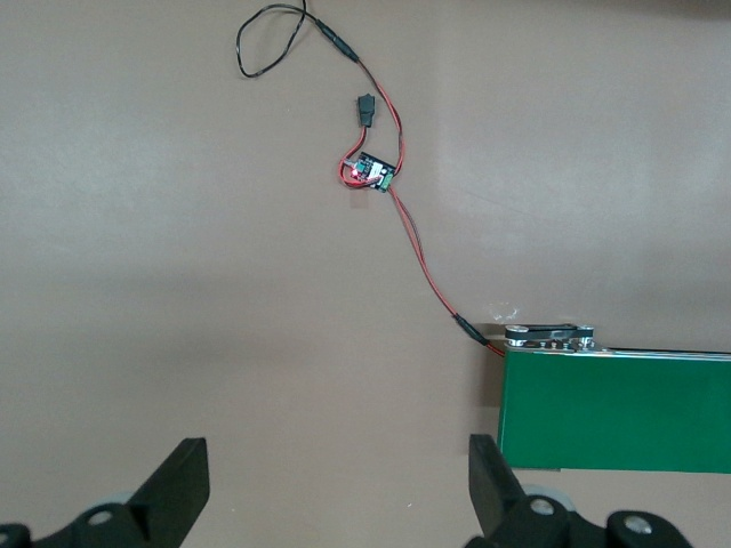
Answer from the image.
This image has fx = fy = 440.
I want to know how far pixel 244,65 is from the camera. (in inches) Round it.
22 inches
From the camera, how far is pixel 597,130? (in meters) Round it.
0.57 meters
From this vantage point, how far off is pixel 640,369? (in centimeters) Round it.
54 centimeters
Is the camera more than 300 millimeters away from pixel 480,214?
Yes
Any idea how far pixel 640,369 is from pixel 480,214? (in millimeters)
275 millimeters
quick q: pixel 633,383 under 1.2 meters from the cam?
Yes
